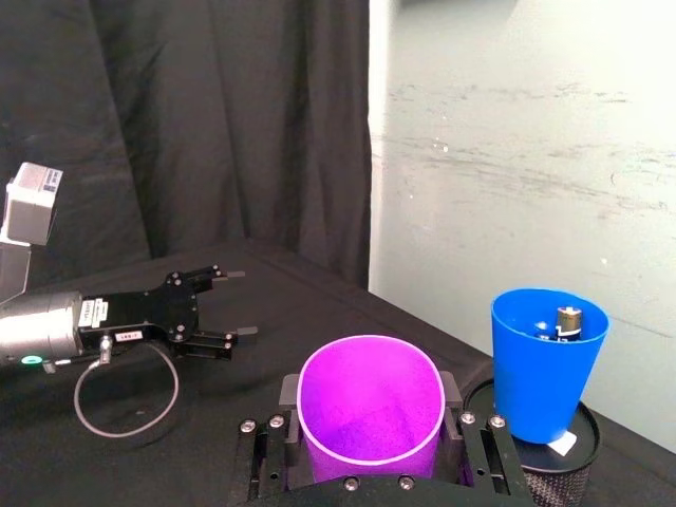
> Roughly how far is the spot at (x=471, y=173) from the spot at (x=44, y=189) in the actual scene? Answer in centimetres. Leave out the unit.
70
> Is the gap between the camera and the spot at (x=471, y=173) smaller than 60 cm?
No
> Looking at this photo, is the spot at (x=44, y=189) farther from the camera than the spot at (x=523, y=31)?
No
